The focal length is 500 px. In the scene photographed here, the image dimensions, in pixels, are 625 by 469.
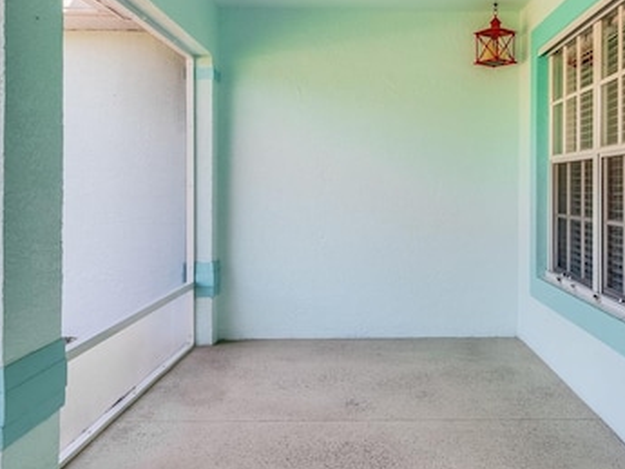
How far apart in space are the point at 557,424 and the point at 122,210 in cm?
339

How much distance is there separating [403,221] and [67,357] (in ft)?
9.24

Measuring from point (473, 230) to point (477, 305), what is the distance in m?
0.67

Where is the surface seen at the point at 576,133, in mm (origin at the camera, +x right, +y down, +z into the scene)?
(1873, -716, 3290)

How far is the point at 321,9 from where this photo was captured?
435 cm

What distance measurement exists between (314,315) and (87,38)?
2.91m

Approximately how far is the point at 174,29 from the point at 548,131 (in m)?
2.92

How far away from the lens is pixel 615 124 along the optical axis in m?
2.75

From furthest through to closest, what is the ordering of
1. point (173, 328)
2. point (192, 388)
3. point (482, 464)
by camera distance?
point (173, 328)
point (192, 388)
point (482, 464)

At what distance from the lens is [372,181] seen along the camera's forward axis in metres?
4.42

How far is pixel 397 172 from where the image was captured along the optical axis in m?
4.39

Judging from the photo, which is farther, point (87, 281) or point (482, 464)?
point (87, 281)

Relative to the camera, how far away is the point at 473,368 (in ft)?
12.1

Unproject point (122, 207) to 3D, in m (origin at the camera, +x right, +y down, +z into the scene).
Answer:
(-1.45, -0.22, 4.07)

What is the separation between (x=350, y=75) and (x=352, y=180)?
936 mm

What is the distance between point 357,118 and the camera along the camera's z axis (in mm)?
4382

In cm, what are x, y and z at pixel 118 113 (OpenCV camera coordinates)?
(-148, -96, 404)

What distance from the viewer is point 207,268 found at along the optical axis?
172 inches

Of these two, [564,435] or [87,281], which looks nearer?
[564,435]

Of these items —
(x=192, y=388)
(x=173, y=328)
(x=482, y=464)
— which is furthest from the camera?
(x=173, y=328)

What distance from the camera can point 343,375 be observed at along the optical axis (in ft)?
12.1

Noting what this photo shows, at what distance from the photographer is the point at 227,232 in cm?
460

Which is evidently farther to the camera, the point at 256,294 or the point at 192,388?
the point at 256,294
